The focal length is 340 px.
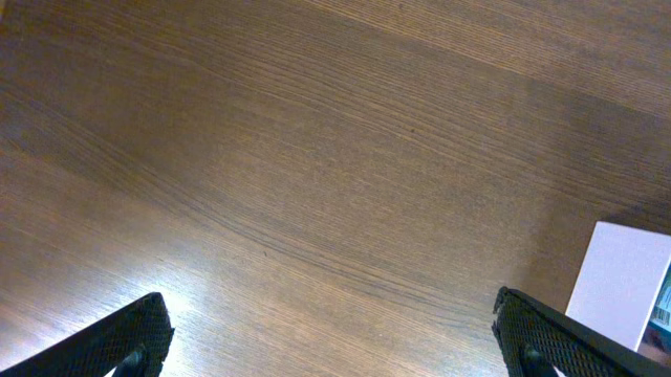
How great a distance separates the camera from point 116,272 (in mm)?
421

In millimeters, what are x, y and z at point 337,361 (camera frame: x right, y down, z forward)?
(1, 196, 386)

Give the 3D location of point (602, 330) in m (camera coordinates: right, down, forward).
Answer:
(0.229, 0.122, 0.291)

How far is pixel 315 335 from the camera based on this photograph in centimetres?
38.8

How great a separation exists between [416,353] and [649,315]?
208 mm

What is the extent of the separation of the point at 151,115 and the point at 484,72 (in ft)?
1.25

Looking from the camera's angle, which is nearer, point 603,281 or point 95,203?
point 603,281

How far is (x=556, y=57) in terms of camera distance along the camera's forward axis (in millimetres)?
342

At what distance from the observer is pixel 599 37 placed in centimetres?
33.6

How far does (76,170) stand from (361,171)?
35.8cm

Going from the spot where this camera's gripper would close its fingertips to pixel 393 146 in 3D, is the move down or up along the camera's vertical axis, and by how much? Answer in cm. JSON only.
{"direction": "up", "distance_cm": 8.0}

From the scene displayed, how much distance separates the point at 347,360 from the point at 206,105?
0.34 m

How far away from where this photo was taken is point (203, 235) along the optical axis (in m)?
0.40

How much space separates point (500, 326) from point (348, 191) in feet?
0.94

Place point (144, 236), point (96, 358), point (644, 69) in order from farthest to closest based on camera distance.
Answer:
point (144, 236) → point (644, 69) → point (96, 358)

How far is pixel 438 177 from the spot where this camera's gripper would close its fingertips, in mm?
292

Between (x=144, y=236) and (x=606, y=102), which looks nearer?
(x=606, y=102)

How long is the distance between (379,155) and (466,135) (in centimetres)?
9.3

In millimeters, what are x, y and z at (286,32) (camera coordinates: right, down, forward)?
(-56, -176, 381)

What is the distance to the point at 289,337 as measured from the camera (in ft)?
1.29

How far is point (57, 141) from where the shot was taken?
0.43 meters

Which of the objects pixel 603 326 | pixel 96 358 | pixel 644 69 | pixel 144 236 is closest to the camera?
pixel 96 358

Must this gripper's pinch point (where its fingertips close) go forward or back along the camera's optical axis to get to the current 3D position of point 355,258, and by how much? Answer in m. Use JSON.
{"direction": "forward", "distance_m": 0.283}

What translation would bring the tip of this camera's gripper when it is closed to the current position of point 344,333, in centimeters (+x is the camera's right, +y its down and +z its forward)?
(1.0, 12.9, 28.8)

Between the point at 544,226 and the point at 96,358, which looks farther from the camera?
the point at 544,226

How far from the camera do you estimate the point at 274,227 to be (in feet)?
1.28

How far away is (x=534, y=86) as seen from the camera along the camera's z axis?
0.35 metres
